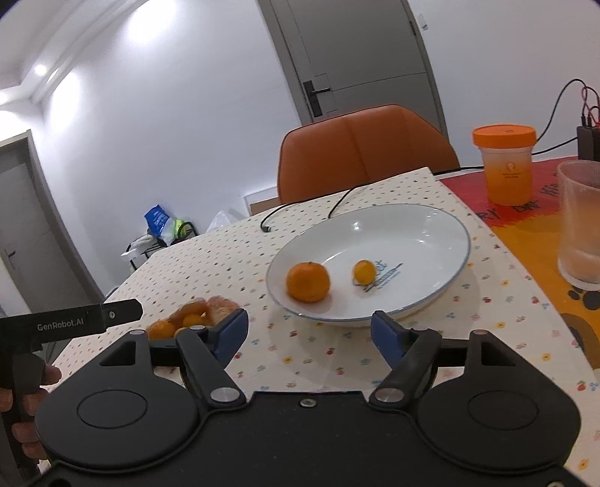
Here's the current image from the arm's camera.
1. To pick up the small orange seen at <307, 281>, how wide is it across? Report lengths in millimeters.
~41 mm
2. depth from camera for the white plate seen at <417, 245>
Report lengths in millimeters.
~295 mm
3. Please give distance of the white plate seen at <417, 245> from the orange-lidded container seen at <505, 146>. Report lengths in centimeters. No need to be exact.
~18 cm
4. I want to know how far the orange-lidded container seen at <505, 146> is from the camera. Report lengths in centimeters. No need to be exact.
~27 cm
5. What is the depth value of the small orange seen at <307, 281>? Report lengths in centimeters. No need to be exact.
~26 cm
